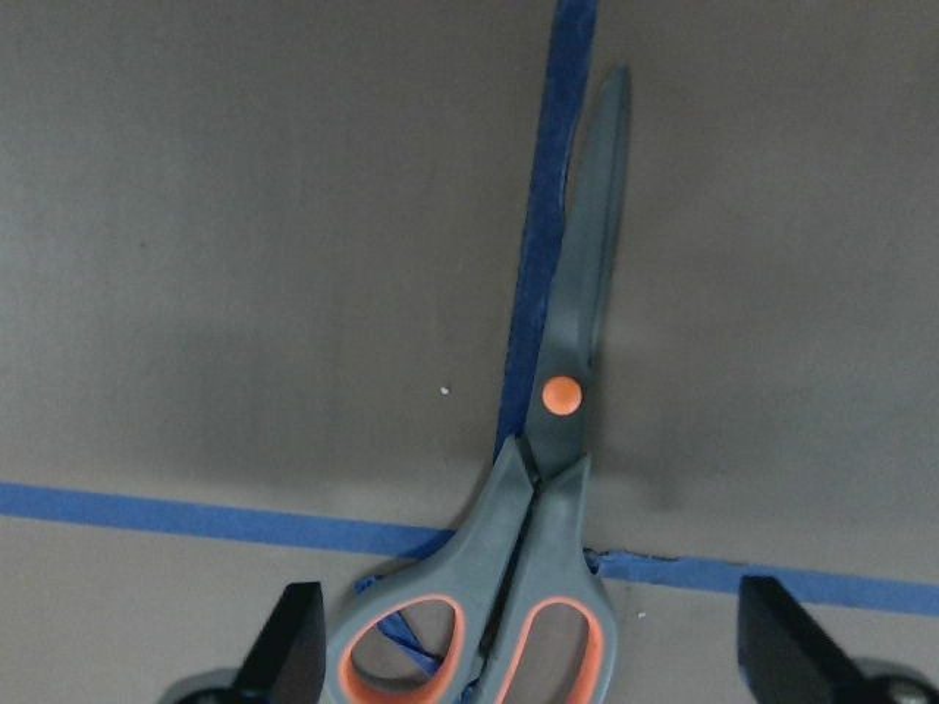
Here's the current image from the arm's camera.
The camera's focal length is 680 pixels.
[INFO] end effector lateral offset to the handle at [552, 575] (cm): 1.0 to the right
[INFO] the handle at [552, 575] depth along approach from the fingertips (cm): 2.9
